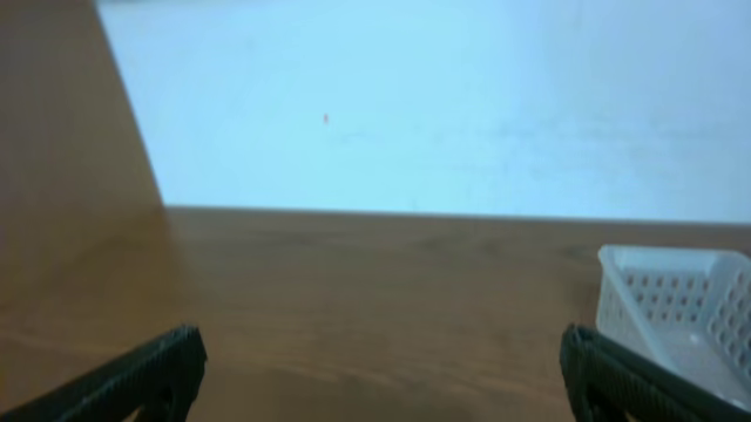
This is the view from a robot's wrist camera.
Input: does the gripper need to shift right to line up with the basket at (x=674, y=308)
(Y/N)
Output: Y
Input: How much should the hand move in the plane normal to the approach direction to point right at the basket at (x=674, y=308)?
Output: 30.0cm right, 18.4cm down
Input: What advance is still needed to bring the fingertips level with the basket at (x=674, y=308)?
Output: 23.1cm
